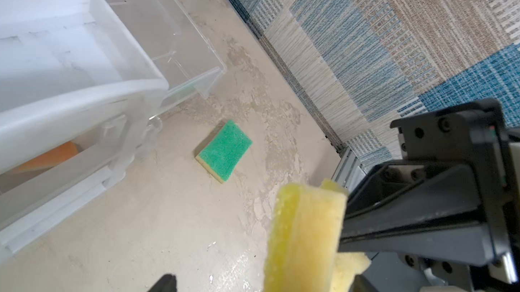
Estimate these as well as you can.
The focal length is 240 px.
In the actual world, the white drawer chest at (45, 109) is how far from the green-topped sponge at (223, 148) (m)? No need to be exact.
Around 0.36 m, point to point.
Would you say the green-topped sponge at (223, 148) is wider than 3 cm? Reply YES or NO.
YES
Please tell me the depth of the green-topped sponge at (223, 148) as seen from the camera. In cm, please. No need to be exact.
48 cm.
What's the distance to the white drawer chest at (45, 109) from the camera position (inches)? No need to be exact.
It's roughly 5 in from the lens.
